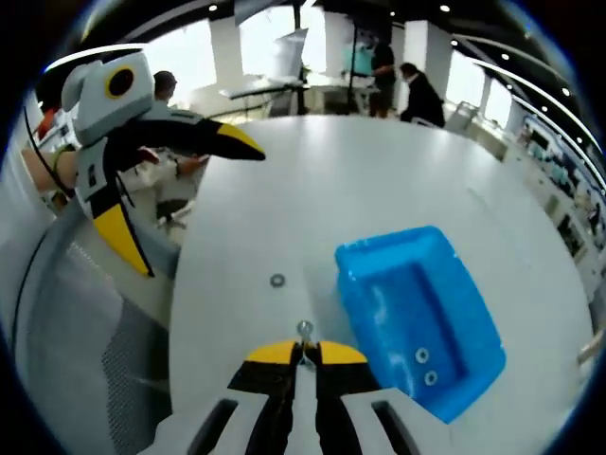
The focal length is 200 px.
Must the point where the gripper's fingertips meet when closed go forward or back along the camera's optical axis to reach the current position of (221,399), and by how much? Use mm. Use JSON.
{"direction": "back", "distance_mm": 78}

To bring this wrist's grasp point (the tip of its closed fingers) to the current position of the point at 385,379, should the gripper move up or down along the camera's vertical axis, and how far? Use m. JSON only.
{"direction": "down", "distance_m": 0.036}

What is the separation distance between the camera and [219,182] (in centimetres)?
32.6

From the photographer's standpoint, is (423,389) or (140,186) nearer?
(423,389)

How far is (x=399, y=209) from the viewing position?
28.0 centimetres

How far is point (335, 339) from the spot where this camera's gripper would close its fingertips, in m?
0.055

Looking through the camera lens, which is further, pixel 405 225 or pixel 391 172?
pixel 391 172

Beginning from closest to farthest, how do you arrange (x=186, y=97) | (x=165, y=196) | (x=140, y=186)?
(x=140, y=186)
(x=165, y=196)
(x=186, y=97)

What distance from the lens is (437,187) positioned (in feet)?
1.090

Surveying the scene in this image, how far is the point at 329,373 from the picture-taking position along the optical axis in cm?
6.9

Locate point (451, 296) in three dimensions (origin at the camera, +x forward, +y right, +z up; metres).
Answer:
(0.164, 0.152, -0.055)

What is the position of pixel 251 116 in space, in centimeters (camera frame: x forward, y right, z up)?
(280.7, -90.3, 213.6)

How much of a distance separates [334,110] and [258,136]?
2.350 meters

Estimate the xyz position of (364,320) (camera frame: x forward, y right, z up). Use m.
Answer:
(0.141, 0.045, -0.059)

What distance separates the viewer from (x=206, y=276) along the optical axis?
20.7 centimetres

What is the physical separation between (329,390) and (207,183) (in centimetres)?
36.5

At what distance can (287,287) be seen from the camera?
0.202 meters

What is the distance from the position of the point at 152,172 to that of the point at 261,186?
2.351 ft

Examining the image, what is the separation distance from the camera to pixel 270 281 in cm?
20.6

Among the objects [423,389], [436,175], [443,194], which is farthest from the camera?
[436,175]

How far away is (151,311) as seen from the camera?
0.580 feet

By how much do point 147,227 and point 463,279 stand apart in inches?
13.91

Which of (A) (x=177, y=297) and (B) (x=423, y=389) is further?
(A) (x=177, y=297)

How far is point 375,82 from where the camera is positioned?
5.138 feet

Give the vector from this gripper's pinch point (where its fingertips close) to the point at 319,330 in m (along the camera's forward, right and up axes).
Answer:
(0.048, 0.009, -0.018)

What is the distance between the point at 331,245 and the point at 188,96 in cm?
439.2

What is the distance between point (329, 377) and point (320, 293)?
0.433 ft
